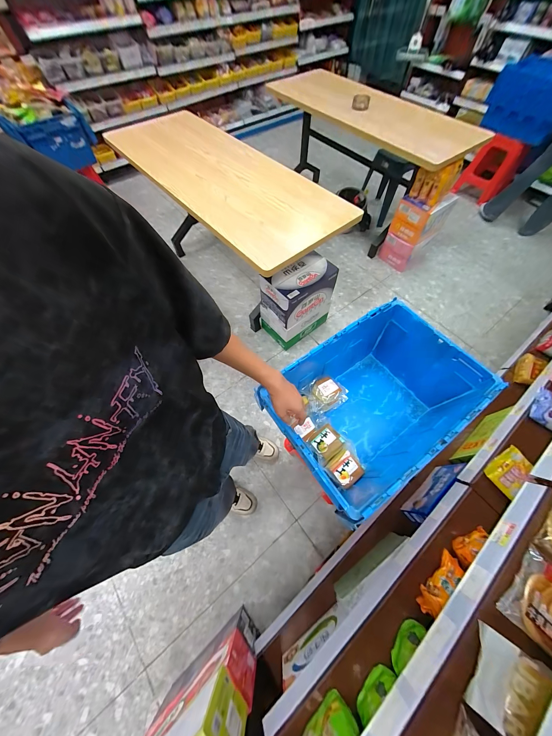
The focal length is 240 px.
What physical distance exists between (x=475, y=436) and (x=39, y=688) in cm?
214.3

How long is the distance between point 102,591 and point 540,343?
2.72 m

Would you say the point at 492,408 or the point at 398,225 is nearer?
the point at 492,408

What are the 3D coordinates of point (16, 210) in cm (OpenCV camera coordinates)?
(-15.6, -9.5, 14.2)

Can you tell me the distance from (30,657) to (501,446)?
2.09 meters

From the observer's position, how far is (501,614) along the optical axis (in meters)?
0.46

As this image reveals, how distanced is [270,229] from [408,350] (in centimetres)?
83.2

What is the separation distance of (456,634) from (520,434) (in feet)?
2.55

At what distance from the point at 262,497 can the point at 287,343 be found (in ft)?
3.08

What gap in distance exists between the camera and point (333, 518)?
3.825ft

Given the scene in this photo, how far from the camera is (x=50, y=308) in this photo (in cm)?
16.0

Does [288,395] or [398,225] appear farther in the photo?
[398,225]

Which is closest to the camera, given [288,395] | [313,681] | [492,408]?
[288,395]

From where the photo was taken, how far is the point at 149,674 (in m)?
0.95

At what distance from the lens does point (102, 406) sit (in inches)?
8.02

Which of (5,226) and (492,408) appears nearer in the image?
(5,226)

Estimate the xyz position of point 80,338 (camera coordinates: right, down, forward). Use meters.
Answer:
(-0.149, -0.023, 0.179)

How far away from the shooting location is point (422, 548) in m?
0.76

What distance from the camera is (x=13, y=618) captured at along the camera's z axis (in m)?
0.22

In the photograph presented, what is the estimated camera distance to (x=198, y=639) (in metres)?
0.99

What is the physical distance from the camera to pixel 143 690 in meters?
0.93

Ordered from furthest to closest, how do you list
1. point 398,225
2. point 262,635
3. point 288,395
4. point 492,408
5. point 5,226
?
point 398,225 > point 492,408 > point 262,635 > point 288,395 > point 5,226

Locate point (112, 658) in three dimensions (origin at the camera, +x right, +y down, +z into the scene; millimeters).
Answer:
(-676, 1203, 976)
